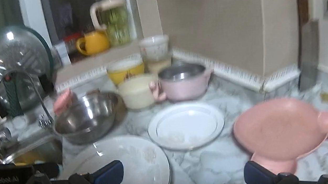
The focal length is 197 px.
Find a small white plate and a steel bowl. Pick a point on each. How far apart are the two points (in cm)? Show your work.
Small white plate: at (186, 126), depth ≈ 41.8 cm
Steel bowl: at (89, 116), depth ≈ 49.2 cm
Difference across the image ≈ 26.7 cm
Depth difference = 49.2 - 41.8 = 7.4 cm
Distance = sqrt(difference across the image^2 + depth difference^2) = sqrt(26.7^2 + 7.4^2) = 27.7 cm
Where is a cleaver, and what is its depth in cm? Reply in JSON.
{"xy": [307, 56], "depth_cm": 41.9}
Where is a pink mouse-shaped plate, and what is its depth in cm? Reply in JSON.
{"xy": [284, 130], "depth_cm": 35.1}
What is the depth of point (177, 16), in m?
0.572
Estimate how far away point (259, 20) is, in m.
0.324
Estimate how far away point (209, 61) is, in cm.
53.3
